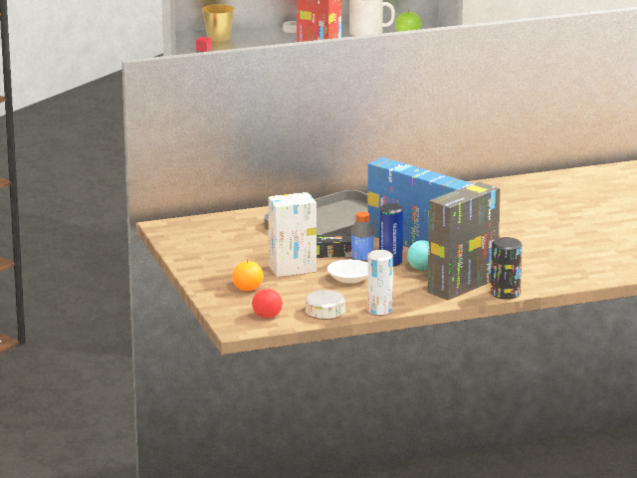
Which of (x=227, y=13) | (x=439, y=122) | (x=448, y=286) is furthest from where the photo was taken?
(x=227, y=13)

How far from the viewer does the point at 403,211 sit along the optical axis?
5458mm

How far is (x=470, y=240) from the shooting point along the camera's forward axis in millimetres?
5201

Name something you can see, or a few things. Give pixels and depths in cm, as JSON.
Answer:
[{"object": "can", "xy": [506, 268], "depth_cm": 517.6}]

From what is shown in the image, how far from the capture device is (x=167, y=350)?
5.807m

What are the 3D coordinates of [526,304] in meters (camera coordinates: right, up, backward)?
(0.450, -0.141, -5.213)

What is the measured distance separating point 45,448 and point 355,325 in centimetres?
141.0

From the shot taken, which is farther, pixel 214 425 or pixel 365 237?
pixel 214 425

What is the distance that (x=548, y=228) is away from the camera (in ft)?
18.320

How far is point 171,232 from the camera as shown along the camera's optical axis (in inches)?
219.26

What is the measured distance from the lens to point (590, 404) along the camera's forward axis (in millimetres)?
6260

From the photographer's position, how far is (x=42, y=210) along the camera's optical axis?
25.434 feet

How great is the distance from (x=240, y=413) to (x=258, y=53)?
0.927 m

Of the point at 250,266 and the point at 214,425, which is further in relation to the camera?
the point at 214,425

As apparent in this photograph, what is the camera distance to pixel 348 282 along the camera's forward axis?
5273mm

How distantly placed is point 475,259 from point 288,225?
41.8cm

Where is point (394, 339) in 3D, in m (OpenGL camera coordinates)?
(0.190, -0.250, -5.999)

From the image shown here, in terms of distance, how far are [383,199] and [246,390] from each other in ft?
2.332
